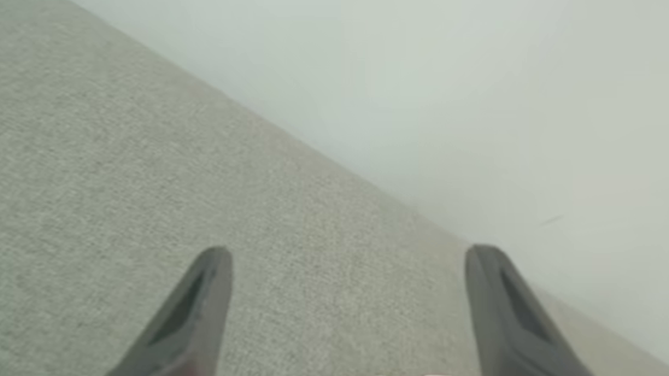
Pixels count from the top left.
Query: Which of the two, the spot at (321, 50) or the spot at (86, 329), is further from the camera?
Result: Probably the spot at (321, 50).
Query: Is the separation between the spot at (157, 34) and the camera under 30 inches?
Result: Yes
Query: Work out how far the spot at (342, 339) is from the camera's viewpoint. Report lengths in inches. Round it.
Result: Roughly 10 inches from the viewpoint.
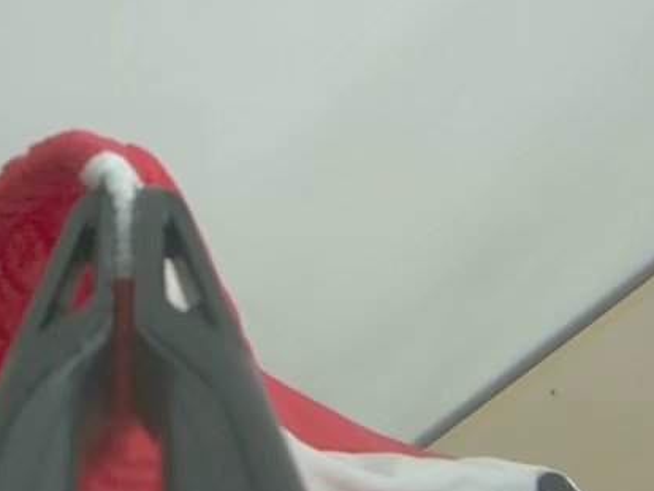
Query: Which of the two, the spot at (349, 247) or the spot at (281, 122), is further from the camera?
Result: Probably the spot at (349, 247).
Query: Is the separation between the spot at (314, 220) and the camera under 20 inches?
Result: No
Query: Work out how far the spot at (471, 43) is from the camera's viewpoint. Report lengths in inches. Round it.
Result: Roughly 31 inches from the viewpoint.
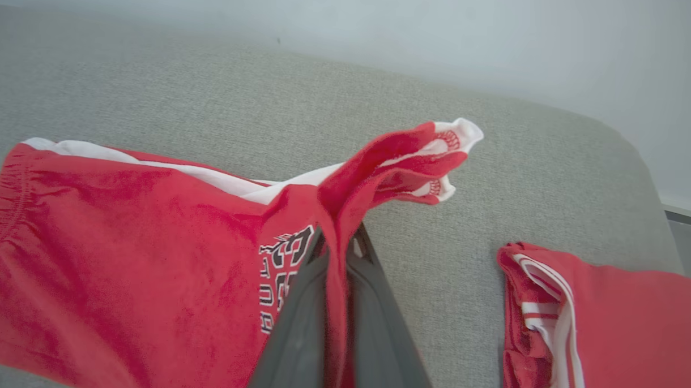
Query: Which of the two, the spot at (187, 155) or the spot at (577, 30), is further from the camera?
Result: Probably the spot at (577, 30).
Query: Is the separation between the spot at (467, 245) and the camera under 20 inches?
Result: Yes
Query: Work out how far the spot at (88, 167) is from the camera's viewpoint. Report lengths in inches. Round it.
Result: Roughly 8 inches from the viewpoint.
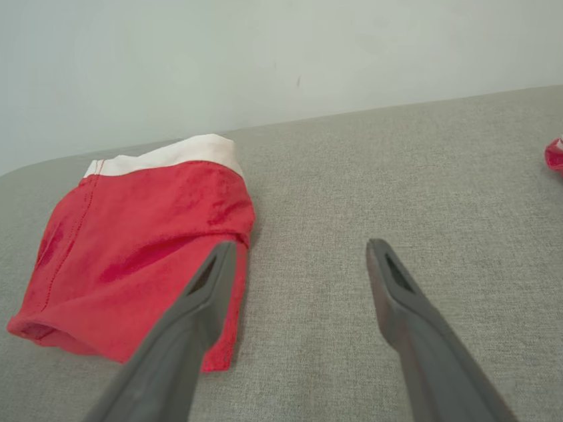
Query: Which of the two, the spot at (354, 335) or the spot at (497, 185), is further from the camera?
Result: Probably the spot at (497, 185).
Query: Is the separation between the spot at (487, 164) and the camera under 20 inches?
Result: Yes
Query: Work out how far the spot at (247, 167) is from the camera's viewpoint. Report lengths in inches. Round it.
Result: Roughly 14 inches from the viewpoint.
